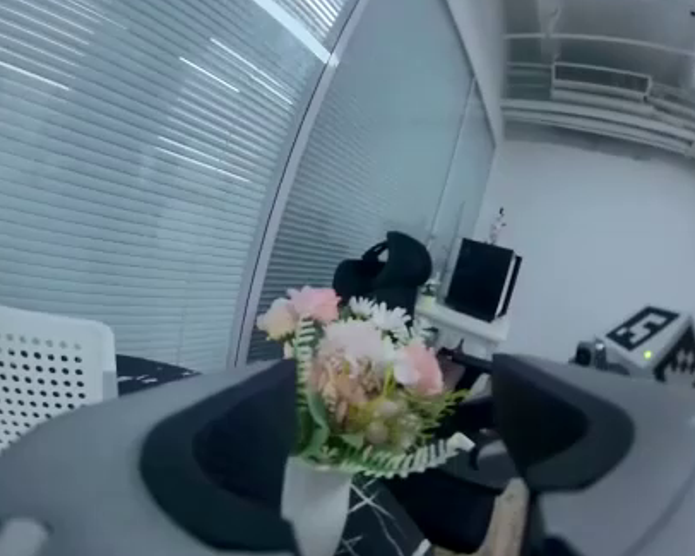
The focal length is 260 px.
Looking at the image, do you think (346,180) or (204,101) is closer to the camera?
(204,101)

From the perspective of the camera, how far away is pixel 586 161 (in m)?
1.696

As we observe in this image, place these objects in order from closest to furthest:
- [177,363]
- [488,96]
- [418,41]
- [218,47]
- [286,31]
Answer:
1. [218,47]
2. [286,31]
3. [177,363]
4. [418,41]
5. [488,96]

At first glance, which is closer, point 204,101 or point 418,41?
point 204,101

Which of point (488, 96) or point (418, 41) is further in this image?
point (488, 96)

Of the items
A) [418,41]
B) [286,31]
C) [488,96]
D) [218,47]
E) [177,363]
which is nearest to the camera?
[218,47]

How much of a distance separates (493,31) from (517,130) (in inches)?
44.13

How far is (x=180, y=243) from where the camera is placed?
53.4 cm

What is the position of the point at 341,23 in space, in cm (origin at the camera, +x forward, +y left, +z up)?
(53.6, 4.2, 73.7)

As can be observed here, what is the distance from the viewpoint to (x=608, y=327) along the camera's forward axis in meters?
1.660

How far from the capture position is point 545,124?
5.750 ft

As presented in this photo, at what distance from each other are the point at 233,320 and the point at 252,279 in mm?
134

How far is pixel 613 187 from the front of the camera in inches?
61.93

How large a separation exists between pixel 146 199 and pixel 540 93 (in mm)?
3035

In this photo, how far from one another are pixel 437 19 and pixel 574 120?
177.4 centimetres

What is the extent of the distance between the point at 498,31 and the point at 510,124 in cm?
101.9

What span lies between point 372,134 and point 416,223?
59.8cm

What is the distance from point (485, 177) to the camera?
2.032 meters

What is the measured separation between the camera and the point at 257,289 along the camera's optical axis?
69.3 centimetres

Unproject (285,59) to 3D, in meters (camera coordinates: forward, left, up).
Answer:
(0.503, 0.175, 0.537)

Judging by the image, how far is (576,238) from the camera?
5.927 ft

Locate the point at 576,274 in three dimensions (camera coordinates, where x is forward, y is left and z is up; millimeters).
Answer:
(1818, -2051, -43)

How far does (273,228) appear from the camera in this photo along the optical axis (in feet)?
2.184
